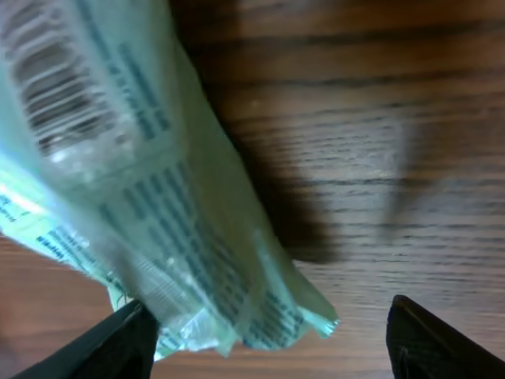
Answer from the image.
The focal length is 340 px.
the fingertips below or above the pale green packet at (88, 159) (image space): below
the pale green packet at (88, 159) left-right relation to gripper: left
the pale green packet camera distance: 2.6 inches
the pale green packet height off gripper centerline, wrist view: up: 1.9 inches
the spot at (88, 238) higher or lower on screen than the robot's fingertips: higher
